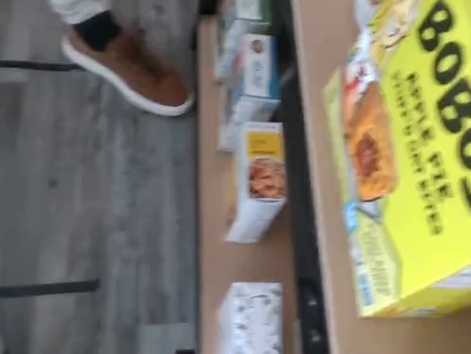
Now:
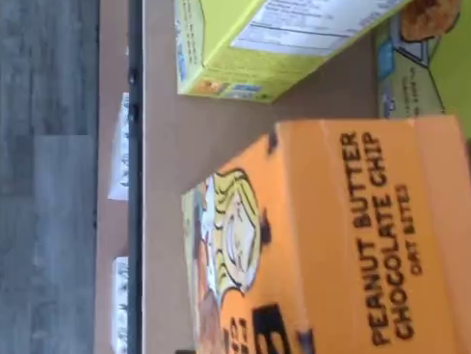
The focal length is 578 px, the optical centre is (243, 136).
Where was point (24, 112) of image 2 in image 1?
[131, 302]
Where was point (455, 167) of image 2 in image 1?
out of view
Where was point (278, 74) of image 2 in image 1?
[459, 300]
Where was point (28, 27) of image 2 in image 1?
[135, 221]
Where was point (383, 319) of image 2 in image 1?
out of view
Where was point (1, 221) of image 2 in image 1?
out of view
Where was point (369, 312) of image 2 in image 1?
out of view
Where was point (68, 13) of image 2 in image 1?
[170, 206]
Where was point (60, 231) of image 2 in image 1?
out of view
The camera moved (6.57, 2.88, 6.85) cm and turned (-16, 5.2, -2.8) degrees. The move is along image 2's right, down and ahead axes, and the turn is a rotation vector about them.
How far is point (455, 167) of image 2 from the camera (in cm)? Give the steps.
Match in image 1: out of view, so can't triangulate
Depth ≈ 14.1 cm
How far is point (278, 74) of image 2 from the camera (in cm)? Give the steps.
Match in image 1: (459, 300)
Lens distortion: small
Without the rotation = (459, 300) rotated by (16, -5.2, 2.8) degrees = (390, 141)
Shift in x = 390 − 278 = 112 px
Pixels from centre = 390 − 243 = 147 px
Depth = (focal length × move right − pixels from centre × move ahead) ÷ shift = (578 × 6.57 − 147 × 6.85) ÷ 112 = (3797.46 − 1006.95) ÷ 112 = 2790.51 ÷ 112 = 24.9 cm
